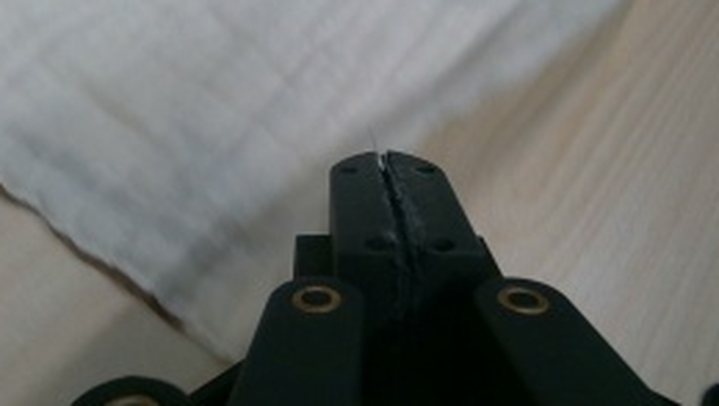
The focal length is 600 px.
What distance separates the spot at column 37, row 48 from the spot at column 609, row 150?
1. 8 centimetres 2. 16 centimetres
2
What's the camera's distance to the spot at column 499, row 17?
1. 11 centimetres 2. 18 centimetres
2
Can you tell how far the spot at column 609, row 150 is from the camera?
1. 69 centimetres 2. 18 centimetres 3. 35 centimetres
2
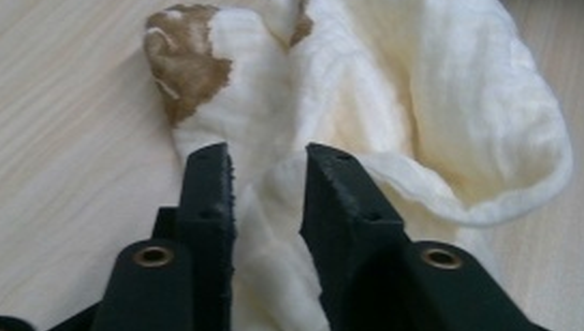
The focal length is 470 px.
What distance separates the spot at column 576, row 185 from the spot at column 546, row 278?
1. 5 centimetres 2. 9 centimetres 3. 13 centimetres 4. 7 centimetres
1
What's the camera's distance to the spot at column 69, row 69?
1. 18 centimetres 2. 39 centimetres 3. 26 centimetres
1
Can you tell how far the spot at column 26, row 233 is from the camera?
1. 5 centimetres 2. 14 centimetres 3. 10 centimetres 4. 7 centimetres
2
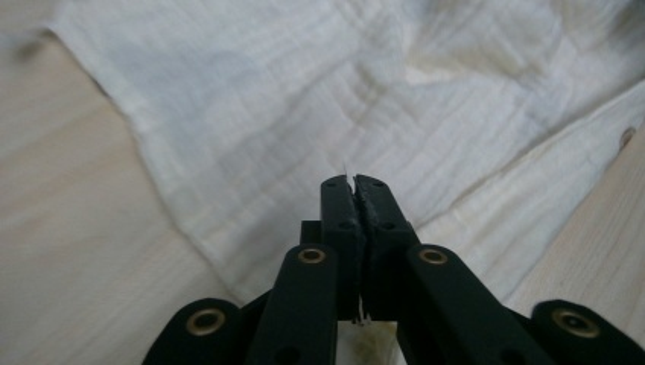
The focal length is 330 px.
What distance separates the spot at column 142, row 49 from the spot at column 257, row 53?
1. 2 centimetres 2. 3 centimetres 3. 6 centimetres 4. 1 centimetre
3
What's the camera's distance to the spot at column 142, row 49?
1. 30 centimetres 2. 5 centimetres 3. 9 centimetres 4. 16 centimetres
4
Can you tell how far the spot at column 292, row 169 is from the camera?
1. 21 centimetres 2. 30 centimetres 3. 10 centimetres 4. 14 centimetres
4
